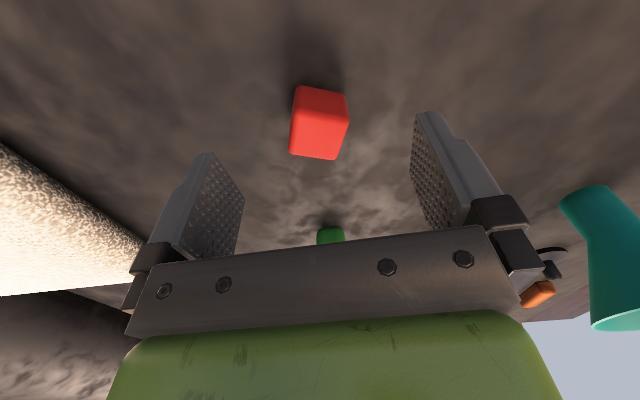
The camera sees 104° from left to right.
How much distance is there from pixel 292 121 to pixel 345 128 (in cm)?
3.2

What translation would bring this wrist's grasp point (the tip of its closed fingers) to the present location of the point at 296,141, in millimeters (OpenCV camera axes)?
(-13, -17, 27)

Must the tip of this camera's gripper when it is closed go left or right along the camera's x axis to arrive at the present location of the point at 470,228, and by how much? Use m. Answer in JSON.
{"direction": "right", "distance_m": 0.040}

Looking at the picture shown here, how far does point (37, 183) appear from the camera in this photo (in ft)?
0.650

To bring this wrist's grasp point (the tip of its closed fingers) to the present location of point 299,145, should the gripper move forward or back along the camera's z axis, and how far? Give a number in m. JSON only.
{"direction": "forward", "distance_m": 0.030}

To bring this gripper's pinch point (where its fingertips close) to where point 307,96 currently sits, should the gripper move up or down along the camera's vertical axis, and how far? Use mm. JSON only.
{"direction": "up", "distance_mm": 44}

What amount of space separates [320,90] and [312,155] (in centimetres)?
4.2

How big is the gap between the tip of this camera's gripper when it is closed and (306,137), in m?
0.033

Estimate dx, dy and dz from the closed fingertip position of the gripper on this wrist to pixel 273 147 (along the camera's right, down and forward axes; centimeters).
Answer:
(-3.6, -2.3, 7.3)

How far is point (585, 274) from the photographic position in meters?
0.430

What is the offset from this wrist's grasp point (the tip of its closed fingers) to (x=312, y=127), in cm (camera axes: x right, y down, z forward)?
(-0.3, -2.4, 2.0)

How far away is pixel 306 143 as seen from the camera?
0.521ft

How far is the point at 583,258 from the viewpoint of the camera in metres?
0.380

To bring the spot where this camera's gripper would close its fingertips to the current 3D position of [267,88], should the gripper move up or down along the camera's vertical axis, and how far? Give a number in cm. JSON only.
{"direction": "up", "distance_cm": 5.4}

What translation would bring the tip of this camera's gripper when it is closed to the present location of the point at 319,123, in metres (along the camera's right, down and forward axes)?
(0.001, -0.026, 0.018)

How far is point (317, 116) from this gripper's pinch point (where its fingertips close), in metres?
0.033

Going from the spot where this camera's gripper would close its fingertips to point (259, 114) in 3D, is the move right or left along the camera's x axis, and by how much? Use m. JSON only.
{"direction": "left", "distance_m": 0.042}

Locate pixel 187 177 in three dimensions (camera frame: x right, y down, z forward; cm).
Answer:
(-5.9, -1.0, 11.2)

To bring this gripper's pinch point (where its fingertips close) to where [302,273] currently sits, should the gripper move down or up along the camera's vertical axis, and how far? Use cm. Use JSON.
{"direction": "down", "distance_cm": 3.8}

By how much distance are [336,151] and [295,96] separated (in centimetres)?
4.2
